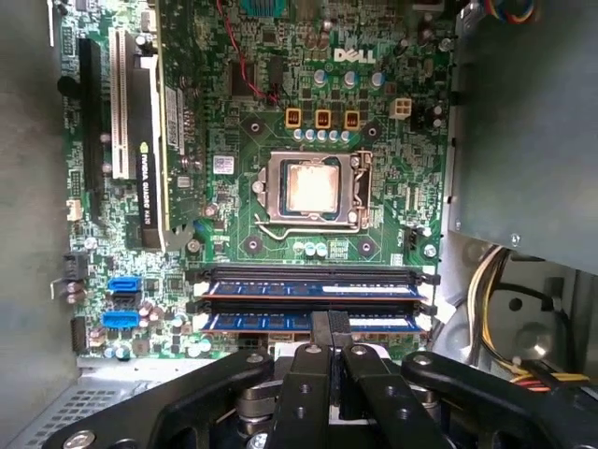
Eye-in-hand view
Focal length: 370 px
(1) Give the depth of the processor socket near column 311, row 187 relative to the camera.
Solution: Approx. 235 mm
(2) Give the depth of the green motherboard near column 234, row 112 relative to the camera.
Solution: Approx. 233 mm
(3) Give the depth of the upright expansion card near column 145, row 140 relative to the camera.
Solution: Approx. 165 mm
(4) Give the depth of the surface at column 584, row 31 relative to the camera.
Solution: Approx. 141 mm
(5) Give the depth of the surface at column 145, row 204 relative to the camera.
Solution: Approx. 169 mm
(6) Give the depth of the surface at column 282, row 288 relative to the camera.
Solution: Approx. 227 mm
